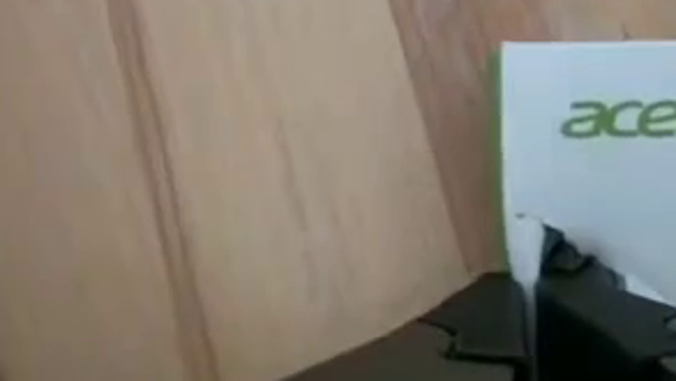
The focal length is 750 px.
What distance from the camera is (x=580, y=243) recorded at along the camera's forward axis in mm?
108

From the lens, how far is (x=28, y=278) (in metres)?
0.139

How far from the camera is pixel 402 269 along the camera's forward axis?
124 mm

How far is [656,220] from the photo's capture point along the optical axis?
0.106 m

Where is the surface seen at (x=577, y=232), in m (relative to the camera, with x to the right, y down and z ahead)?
(0.036, 0.006, 0.108)

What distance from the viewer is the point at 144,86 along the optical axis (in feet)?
0.448

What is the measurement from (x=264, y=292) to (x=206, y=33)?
0.046 m

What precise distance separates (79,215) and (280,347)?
0.139 ft

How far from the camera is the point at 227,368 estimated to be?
130 mm

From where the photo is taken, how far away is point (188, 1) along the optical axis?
0.445 feet

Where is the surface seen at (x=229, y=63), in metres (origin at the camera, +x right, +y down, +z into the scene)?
(-0.018, -0.022, 0.133)

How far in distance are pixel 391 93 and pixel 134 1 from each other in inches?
1.94

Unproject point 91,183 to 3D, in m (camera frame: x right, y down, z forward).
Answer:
(-0.042, -0.001, 0.138)

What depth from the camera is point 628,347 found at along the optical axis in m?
0.067

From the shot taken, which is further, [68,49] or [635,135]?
[68,49]

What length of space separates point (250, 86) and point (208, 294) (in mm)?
36

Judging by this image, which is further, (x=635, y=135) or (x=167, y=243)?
(x=167, y=243)

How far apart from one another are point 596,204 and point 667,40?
32 millimetres

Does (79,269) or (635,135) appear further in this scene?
(79,269)

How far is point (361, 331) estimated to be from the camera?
0.125m

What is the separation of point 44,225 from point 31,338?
0.064 ft
